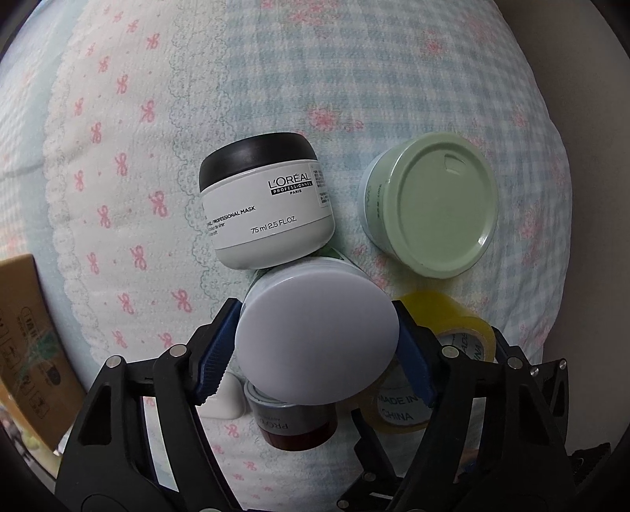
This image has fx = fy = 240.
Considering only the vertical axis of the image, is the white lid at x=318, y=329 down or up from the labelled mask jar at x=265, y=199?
down

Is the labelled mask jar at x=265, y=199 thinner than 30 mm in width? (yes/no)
No.

